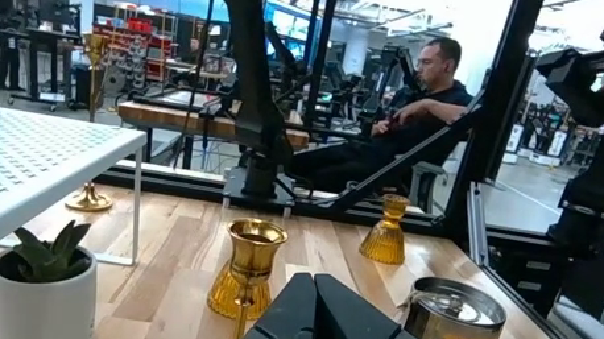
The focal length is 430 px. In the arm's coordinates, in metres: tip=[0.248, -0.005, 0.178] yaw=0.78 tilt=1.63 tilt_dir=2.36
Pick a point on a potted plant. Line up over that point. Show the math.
Potted plant: at (41, 275)
Spot straight below the gripper: below the picture
Offset right in the picture ~ -0.176 m
Offset up in the picture ~ 0.200 m
Picture right, in the arm's axes = (cos(yaw), sin(yaw)) = (cos(0.78), sin(0.78)) = (0.711, 0.703)
Picture up, in the arm's axes = (-sin(yaw), cos(yaw)) = (-0.703, 0.711)
Move = offset right * picture right + offset up * picture up = -0.176 * (0.711, 0.703) + 0.200 * (-0.703, 0.711) = (-0.266, 0.018) m
Target = tip + move = (0.248, -0.005) + (-0.266, 0.018) = (-0.018, 0.013) m
Length of the move = sqrt((-0.266)**2 + 0.018**2) = 0.267 m
Lined up before moving (within 0.02 m)? 0.267 >= 0.02, so no
